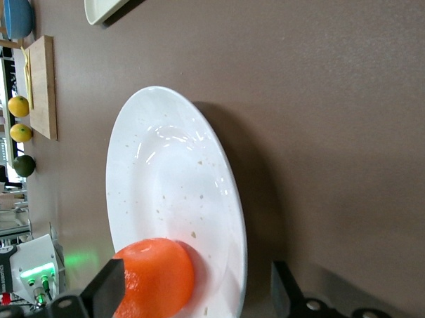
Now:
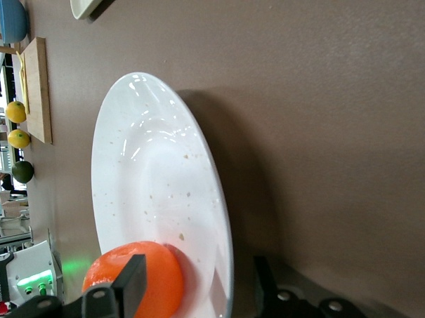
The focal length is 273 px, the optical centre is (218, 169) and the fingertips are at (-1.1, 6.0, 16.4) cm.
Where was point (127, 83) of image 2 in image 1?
[147, 94]
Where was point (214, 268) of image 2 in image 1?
[226, 264]
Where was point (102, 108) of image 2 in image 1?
[120, 114]
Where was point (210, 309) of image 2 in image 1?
[222, 300]
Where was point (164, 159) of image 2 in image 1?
[178, 163]
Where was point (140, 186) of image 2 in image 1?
[153, 187]
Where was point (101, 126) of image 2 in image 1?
[118, 130]
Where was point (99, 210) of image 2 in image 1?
[112, 207]
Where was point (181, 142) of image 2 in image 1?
[197, 150]
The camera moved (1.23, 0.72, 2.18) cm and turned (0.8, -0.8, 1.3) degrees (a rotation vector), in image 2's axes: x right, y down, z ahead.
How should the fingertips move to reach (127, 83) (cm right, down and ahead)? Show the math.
Same point in image 1: (147, 94)
Lens distortion: small
Corrected for the turn = (147, 94) rotated by (-0.8, 0.8, -1.3) degrees = (150, 100)
Disparity in x = 150 - 127 = 23 px
Pixels from centre = 150 - 218 = -68 px
Depth = (focal length * move right - pixels from centre * move ahead) / disparity = (273 * 1.23 - (-68) * 2.18) / 23 = (335.79 - (-148.24)) / 23 = 484.03 / 23 = 21.0 cm
Right of the camera = (x - centre x) * depth / focal length = (127 - 218) * 21.0 / 273 = -7.0 cm
Down from the camera = (y - centre y) * depth / focal length = (83 - 169) * 21.0 / 273 = -6.6 cm
From the fingertips = (right, down, depth) - fingertips = (-7.0, -6.6, 21.0) - (-1.1, 6.0, 16.4) = (-5.9, -12.6, 4.6) cm
Between the fingers? no
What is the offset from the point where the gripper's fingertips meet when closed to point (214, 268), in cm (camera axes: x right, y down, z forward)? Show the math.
Same point in image 1: (226, 264)
Lens distortion: small
Corrected for the turn = (226, 264) rotated by (-0.8, 0.8, -1.3) degrees = (232, 268)
Disparity in x = 232 - 214 = 18 px
Pixels from centre = 232 - 218 = 14 px
Depth = (focal length * move right - pixels from centre * move ahead) / disparity = (273 * 1.23 - 14 * 2.18) / 18 = (335.79 - 30.52) / 18 = 305.27 / 18 = 17.0 cm
Right of the camera = (x - centre x) * depth / focal length = (214 - 218) * 17.0 / 273 = -0.2 cm
Down from the camera = (y - centre y) * depth / focal length = (268 - 169) * 17.0 / 273 = 6.2 cm
From the fingertips = (right, down, depth) - fingertips = (-0.2, 6.2, 17.0) - (-1.1, 6.0, 16.4) = (0.9, 0.2, 0.6) cm
Between the fingers? maybe
